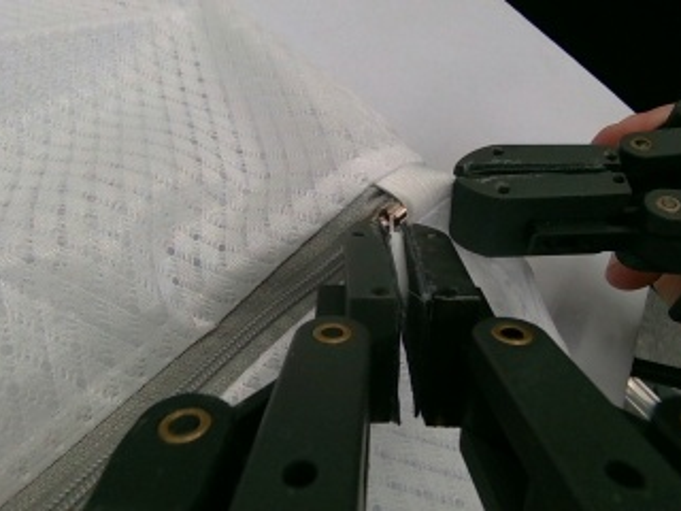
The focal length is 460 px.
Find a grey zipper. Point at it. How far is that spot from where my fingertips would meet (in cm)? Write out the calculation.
Where the fingertips would meet: at (388, 263), depth ≈ 11.2 cm
Grey zipper: at (207, 367), depth ≈ 10.5 cm
Ahead = object depth − fingertip depth = 10.5 − 11.2 = -0.7 cm
Right of the fingertips ≈ -4.2 cm
Down from the fingertips ≈ 2.3 cm
Distance = √(ahead² + right² + down²) = √((-0.7)² + (-4.2)² + 2.3²) = 4.8 cm
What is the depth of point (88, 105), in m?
0.148
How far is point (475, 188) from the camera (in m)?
0.120
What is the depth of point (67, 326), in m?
0.101
